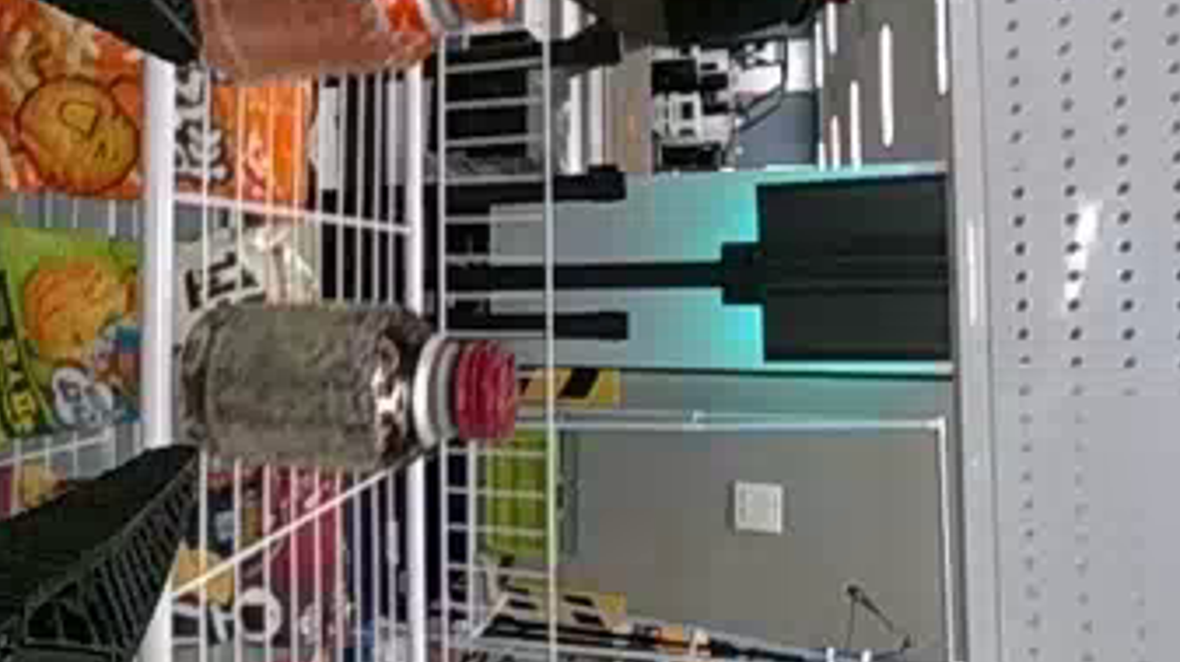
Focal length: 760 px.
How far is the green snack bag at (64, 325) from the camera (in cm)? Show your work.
Actual size ≈ 13.2 cm
Endpoints: (64, 232), (64, 429)
Size in pixels = 429 - 232 = 197 px
Distance = focal length × actual size / size in pixels = 760 × 13.2 / 197 = 50.9 cm
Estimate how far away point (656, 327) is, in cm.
207.6
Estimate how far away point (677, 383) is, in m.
2.078
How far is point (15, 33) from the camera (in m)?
0.491
